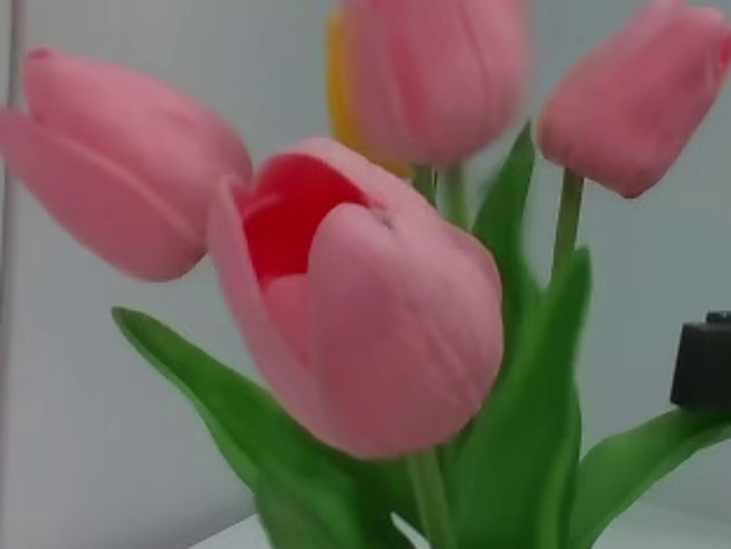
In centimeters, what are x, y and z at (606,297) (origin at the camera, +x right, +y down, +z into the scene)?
(17.8, 1.7, 104.9)

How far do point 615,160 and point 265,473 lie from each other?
0.091m

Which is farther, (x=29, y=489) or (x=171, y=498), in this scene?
(x=171, y=498)

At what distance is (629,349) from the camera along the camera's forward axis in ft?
3.427

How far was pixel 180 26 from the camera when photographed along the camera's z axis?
75.9cm

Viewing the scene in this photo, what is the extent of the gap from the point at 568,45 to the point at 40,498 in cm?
51.6

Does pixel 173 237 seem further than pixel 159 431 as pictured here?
No

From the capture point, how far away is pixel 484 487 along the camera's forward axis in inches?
10.07

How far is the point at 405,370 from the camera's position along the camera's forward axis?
17.4 cm

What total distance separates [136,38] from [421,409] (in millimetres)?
574

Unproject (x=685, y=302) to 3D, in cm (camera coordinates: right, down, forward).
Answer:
(22.9, 2.0, 101.7)

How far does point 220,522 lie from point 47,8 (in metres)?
0.356

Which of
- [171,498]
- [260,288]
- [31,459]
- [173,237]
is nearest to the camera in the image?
[260,288]

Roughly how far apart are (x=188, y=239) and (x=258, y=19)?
0.597m

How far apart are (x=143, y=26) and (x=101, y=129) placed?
50.2 centimetres

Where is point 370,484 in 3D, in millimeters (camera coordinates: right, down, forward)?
(1, 41, 274)

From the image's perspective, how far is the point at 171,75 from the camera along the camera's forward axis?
758mm

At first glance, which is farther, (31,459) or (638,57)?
(31,459)

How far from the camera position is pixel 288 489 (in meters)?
0.273

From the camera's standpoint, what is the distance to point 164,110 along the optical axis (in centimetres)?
24.8

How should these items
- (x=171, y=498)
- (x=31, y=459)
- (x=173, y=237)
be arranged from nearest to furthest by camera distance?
(x=173, y=237)
(x=31, y=459)
(x=171, y=498)

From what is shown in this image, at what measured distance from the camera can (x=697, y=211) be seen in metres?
1.001

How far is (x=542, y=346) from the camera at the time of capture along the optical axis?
249 mm
